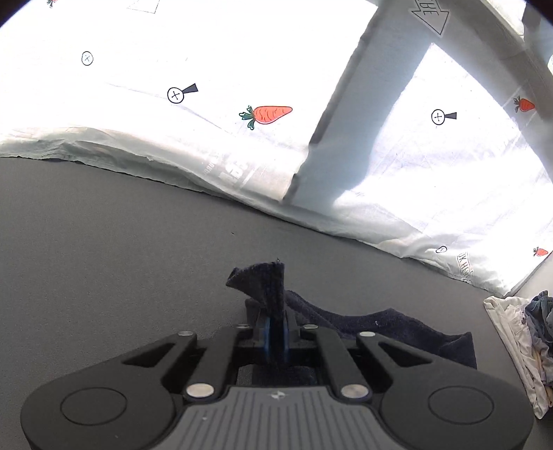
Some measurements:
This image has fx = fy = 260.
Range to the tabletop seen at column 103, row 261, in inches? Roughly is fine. 9
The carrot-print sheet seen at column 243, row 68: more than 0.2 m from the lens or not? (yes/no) yes
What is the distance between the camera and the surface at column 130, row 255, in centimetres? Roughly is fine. 26
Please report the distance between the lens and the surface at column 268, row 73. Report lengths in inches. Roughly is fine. 12
